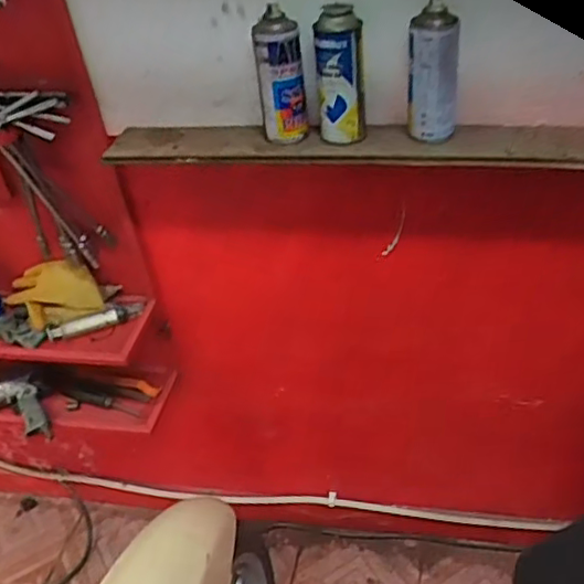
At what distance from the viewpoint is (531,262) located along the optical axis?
1.102m

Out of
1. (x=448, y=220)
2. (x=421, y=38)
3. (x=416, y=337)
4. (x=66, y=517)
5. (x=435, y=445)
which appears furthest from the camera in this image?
(x=66, y=517)

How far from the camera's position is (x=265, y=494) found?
1.631 meters

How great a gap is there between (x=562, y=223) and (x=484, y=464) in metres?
0.643

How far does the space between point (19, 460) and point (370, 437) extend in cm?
92.9

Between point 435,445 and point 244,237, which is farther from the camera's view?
point 435,445

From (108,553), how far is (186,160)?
1141 millimetres

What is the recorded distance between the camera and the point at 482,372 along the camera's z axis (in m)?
1.302

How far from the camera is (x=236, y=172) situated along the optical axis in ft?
3.286

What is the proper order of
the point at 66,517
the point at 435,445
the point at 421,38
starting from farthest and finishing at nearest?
the point at 66,517, the point at 435,445, the point at 421,38

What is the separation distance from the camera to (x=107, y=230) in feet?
3.997

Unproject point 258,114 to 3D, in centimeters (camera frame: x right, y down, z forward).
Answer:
(-5.0, -27.1, 104.8)

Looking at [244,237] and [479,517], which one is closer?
[244,237]

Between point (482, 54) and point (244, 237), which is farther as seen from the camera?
point (244, 237)

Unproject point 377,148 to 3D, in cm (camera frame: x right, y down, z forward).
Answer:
(11.8, -19.9, 95.0)

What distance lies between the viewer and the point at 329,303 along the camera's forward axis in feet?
4.083

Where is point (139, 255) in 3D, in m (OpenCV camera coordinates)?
(-0.278, -0.066, 1.255)

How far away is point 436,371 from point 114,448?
0.834 meters

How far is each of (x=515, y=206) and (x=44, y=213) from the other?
76.0 centimetres

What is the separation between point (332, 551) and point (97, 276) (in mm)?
876

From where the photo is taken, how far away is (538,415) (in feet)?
4.349

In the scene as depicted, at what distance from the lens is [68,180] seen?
1.134 metres

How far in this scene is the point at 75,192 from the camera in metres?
1.152
